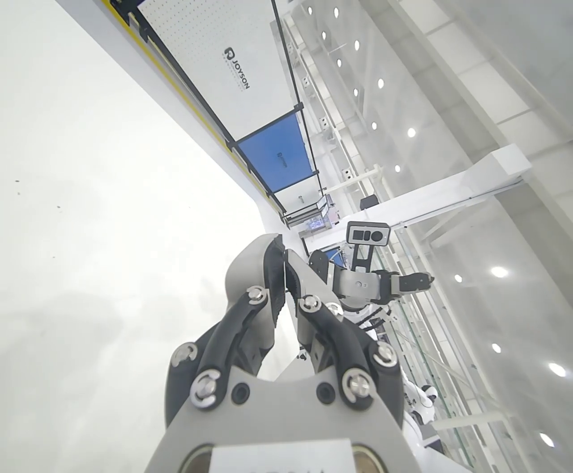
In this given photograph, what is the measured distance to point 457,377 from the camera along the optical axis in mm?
4181

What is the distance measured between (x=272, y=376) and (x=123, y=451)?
0.321m

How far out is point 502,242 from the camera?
3.157 meters

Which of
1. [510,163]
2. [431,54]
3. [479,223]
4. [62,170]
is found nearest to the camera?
[62,170]

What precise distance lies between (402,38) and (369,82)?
97.6cm

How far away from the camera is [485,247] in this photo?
345.9 cm

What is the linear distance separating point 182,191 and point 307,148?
2729mm

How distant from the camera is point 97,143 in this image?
246 millimetres

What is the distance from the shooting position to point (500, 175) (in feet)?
8.560

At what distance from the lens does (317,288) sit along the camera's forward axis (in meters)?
0.105

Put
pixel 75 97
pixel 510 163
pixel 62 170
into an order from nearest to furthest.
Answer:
pixel 62 170, pixel 75 97, pixel 510 163

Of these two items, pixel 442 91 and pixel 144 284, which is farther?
pixel 442 91

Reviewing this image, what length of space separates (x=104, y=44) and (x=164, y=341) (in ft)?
6.136

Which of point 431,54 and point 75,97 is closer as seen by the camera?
point 75,97

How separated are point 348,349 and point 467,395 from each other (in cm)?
644.6

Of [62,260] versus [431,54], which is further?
[431,54]

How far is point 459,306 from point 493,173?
9.405 ft

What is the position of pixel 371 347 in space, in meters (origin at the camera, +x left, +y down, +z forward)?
(-0.032, 0.035, 0.074)

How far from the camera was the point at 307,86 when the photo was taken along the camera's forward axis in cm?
516.7

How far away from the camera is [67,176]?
7.91 inches

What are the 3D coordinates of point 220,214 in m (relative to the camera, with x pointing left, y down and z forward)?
(0.152, -0.085, 0.487)

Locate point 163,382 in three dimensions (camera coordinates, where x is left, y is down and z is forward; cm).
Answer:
(13.1, 14.4, 21.9)

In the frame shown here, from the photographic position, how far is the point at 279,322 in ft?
1.931
